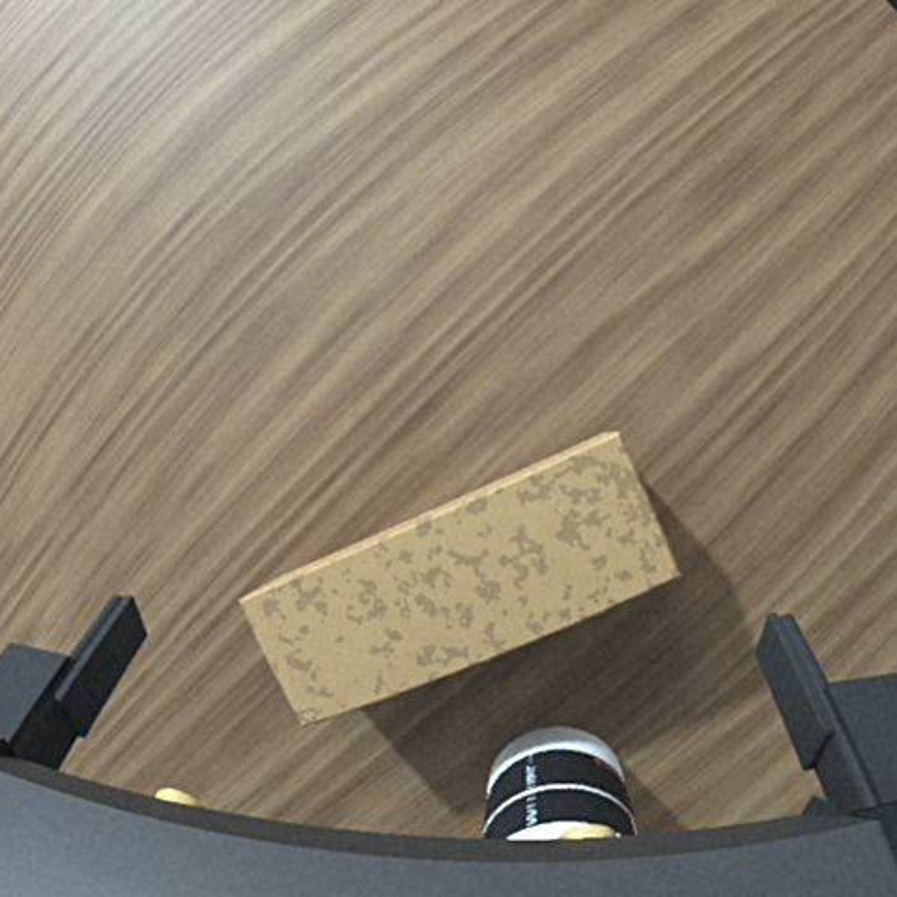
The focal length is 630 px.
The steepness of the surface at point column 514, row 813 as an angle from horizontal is 90 degrees.
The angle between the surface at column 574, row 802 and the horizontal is 90 degrees.
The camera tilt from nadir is 7 degrees.
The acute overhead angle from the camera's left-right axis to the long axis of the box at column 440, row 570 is 24 degrees.
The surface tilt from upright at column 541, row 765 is 0 degrees.
